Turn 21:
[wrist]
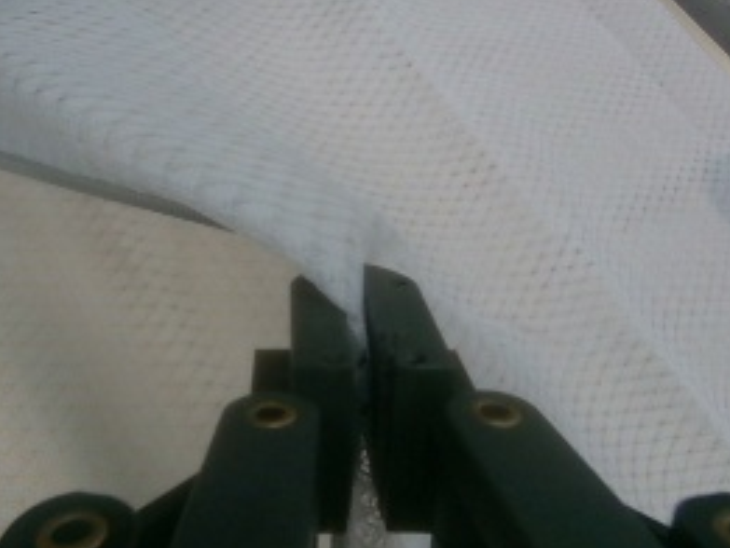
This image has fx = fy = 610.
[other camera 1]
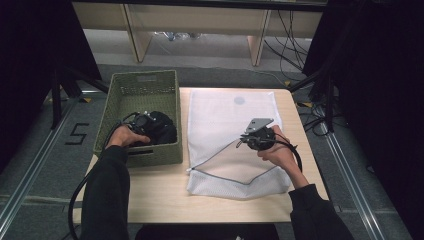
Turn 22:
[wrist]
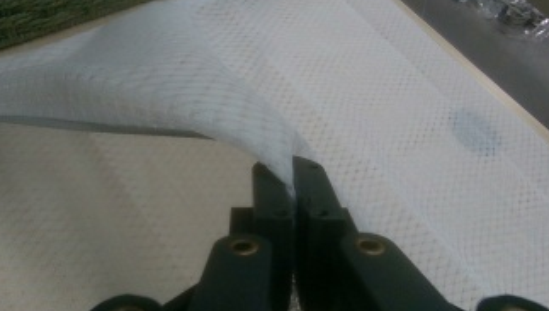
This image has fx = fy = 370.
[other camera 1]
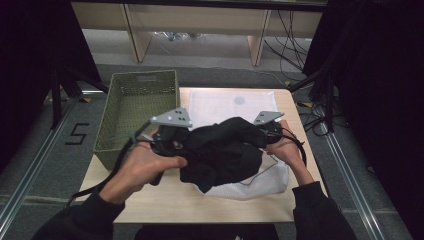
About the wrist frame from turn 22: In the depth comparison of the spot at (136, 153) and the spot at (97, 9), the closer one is the spot at (136, 153).
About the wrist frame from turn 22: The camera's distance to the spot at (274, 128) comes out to 124 mm.
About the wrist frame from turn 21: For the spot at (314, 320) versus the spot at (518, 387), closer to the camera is the spot at (314, 320).
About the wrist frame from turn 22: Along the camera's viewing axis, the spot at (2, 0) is 215 mm out.
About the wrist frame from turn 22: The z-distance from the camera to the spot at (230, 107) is 127 mm.
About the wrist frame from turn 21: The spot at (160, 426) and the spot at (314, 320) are 105 mm apart.
